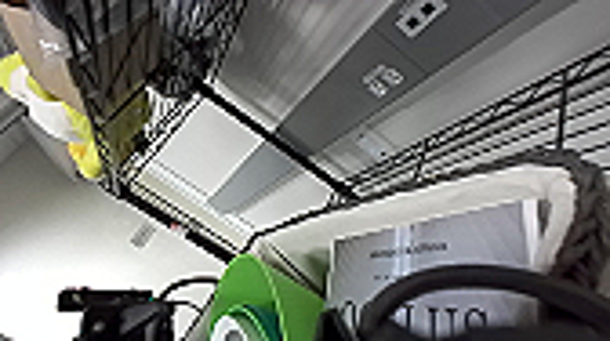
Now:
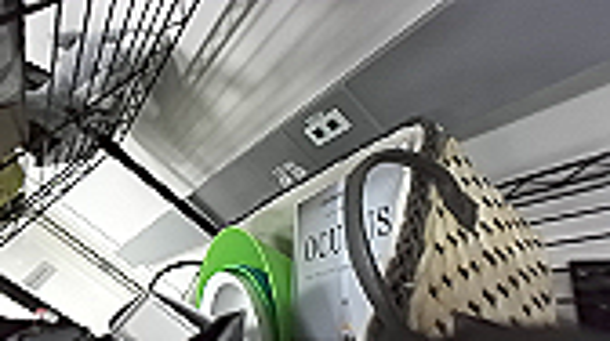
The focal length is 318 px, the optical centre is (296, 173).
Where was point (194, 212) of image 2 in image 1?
[283, 143]
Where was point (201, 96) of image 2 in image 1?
[285, 18]
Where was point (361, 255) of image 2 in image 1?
moved
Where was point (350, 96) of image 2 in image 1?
out of view
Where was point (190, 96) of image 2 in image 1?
[274, 20]
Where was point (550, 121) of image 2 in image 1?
out of view
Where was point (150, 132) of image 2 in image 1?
[236, 70]
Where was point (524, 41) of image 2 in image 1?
out of view
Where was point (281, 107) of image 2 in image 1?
[368, 9]
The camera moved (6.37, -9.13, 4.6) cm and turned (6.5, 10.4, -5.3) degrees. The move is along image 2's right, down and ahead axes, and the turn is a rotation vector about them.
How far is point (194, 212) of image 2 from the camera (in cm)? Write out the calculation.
In image 1: (283, 143)
Lens distortion: small
With the camera's turn undone = (283, 143) rotated by (-6.5, -10.4, 5.3) degrees = (226, 175)
Shift in y = 175 - 212 = -37 px
Pixels from centre = 175 - 173 = 2 px
Depth = (focal length * move down - pixels from centre * move ahead) / shift = (318 * (-9.13) - 2 * 4.6) / (-37) = (-2903.34 - 9.2) / (-37) = -2912.54 / (-37) = 78.7 cm
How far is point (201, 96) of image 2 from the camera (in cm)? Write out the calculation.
In image 1: (285, 18)
Lens distortion: small
With the camera's turn undone = (285, 18) rotated by (-6.5, -10.4, 5.3) degrees = (241, 55)
Shift in y = 55 - 96 = -41 px
Pixels from centre = 55 - 173 = -118 px
Depth = (focal length * move down - pixels from centre * move ahead) / shift = (318 * (-9.13) - (-118) * 4.6) / (-41) = (-2903.34 - (-542.8)) / (-41) = -2360.54 / (-41) = 57.6 cm
